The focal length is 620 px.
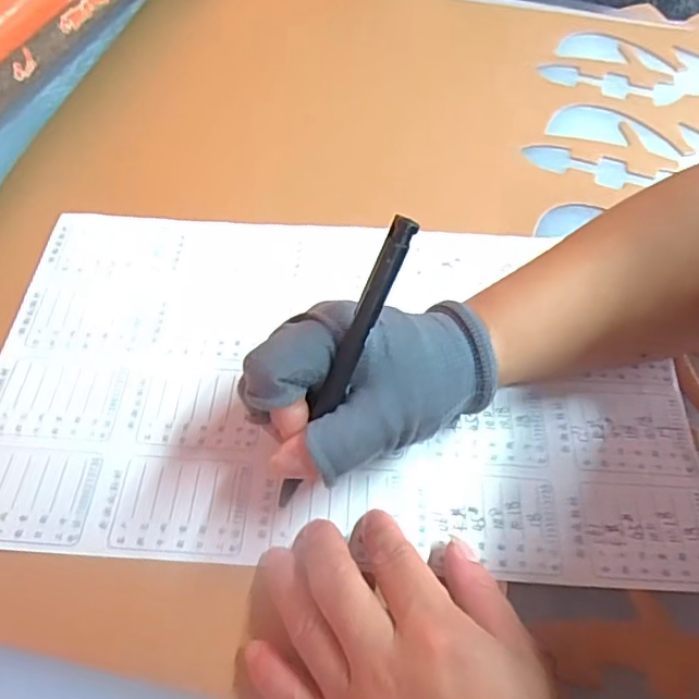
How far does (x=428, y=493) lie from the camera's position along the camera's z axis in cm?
28.4

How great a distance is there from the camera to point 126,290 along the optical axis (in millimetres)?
346

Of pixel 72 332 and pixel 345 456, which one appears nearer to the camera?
pixel 345 456

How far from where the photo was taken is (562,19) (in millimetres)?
532

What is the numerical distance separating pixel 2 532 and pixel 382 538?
0.16 meters

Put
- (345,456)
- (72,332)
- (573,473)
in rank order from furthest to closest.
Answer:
(72,332) → (573,473) → (345,456)

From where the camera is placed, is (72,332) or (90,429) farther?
(72,332)

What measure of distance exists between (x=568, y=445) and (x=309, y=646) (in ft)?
0.51

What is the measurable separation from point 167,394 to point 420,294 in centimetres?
14.8

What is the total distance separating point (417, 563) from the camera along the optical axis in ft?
0.76

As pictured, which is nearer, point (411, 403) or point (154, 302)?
point (411, 403)

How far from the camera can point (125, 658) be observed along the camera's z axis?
0.799ft

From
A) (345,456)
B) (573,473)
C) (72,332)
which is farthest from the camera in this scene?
(72,332)

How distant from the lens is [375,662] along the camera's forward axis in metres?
0.21

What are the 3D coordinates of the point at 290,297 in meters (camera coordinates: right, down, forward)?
(-0.033, -0.029, 0.344)

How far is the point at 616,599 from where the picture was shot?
0.863 ft

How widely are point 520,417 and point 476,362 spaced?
0.06m

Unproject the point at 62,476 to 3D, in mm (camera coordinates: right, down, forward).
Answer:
(-131, 58, 283)

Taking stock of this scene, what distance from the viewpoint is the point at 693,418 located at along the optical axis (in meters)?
0.31

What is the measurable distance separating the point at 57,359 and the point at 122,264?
0.07 metres

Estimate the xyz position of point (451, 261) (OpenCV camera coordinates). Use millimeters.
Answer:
(59, -51, 362)

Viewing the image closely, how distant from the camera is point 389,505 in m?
0.28

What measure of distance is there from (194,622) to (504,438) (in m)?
0.16
